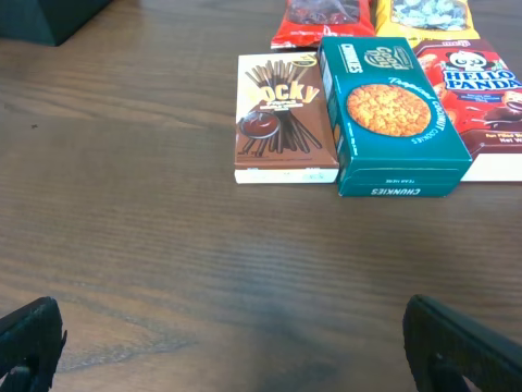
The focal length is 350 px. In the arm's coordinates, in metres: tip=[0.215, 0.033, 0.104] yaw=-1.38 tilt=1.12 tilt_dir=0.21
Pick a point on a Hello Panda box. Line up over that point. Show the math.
Hello Panda box: pixel (492, 109)
Spot straight below the gripper: below the picture
Gap right in the picture ~ 0.192 m
Gap up in the picture ~ 0.180 m
Picture right, in the arm's axes = (cos(yaw), sin(yaw)) = (cos(-1.38), sin(-1.38)) = (0.190, -0.982)
Picture up, in the arm's axes = (-sin(yaw), cos(yaw)) = (0.982, 0.190)
Move = gap right * picture right + gap up * picture up = 0.192 * (0.190, -0.982) + 0.180 * (0.982, 0.190) = (0.213, -0.154) m
Goal = tip + move = (0.215, 0.033) + (0.213, -0.154) = (0.428, -0.121) m
Distance to move = sqrt(0.213**2 + (-0.154)**2) = 0.263 m
Already lined up (within 0.02 m)? 0.263 >= 0.02, so no
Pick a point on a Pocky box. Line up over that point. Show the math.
Pocky box: pixel (284, 114)
Spot straight below the gripper: below the picture
Gap right in the picture ~ 0.040 m
Gap up in the picture ~ 0.194 m
Picture right, in the arm's axes = (cos(yaw), sin(yaw)) = (cos(-1.38), sin(-1.38)) = (0.190, -0.982)
Picture up, in the arm's axes = (-sin(yaw), cos(yaw)) = (0.982, 0.190)
Move = gap right * picture right + gap up * picture up = 0.040 * (0.190, -0.982) + 0.194 * (0.982, 0.190) = (0.198, -0.002) m
Goal = tip + move = (0.215, 0.033) + (0.198, -0.002) = (0.413, 0.031) m
Distance to move = sqrt(0.198**2 + (-0.002)**2) = 0.198 m
Already lined up (within 0.02 m)? 0.198 >= 0.02, so no
